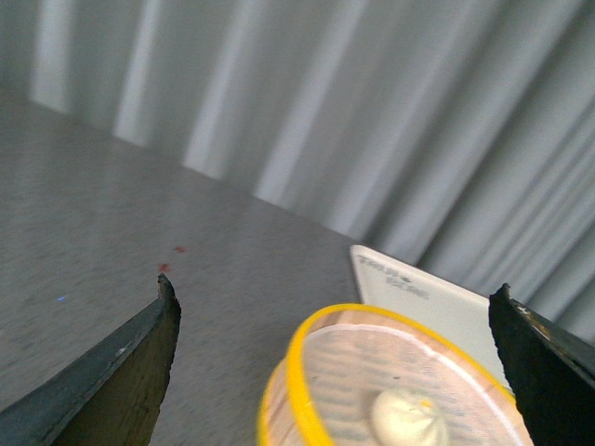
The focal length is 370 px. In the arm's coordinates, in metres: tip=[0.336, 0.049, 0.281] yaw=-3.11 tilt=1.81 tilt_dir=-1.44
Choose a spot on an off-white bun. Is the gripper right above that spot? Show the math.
Off-white bun: pixel (407, 418)
Spot straight below the gripper: below the image
Gap right in the image ≈ 0.119 m
Gap up in the image ≈ 0.121 m
Image right, in the arm's axes = (cos(yaw), sin(yaw)) = (cos(-3.11), sin(-3.11)) = (-1.000, -0.032)
Image up, in the arm's axes = (-sin(yaw), cos(yaw)) = (0.032, -1.000)
Move = gap right × image right + gap up × image up = 0.119 × (-1.000, -0.032) + 0.121 × (0.032, -1.000) = (-0.115, -0.125) m
Goal = tip + move = (0.336, 0.049) + (-0.115, -0.125) = (0.221, -0.076) m
Length of the move = √((-0.115)² + (-0.125)²) = 0.170 m
Lined up (within 0.02 m)? 0.170 ≥ 0.02, so no
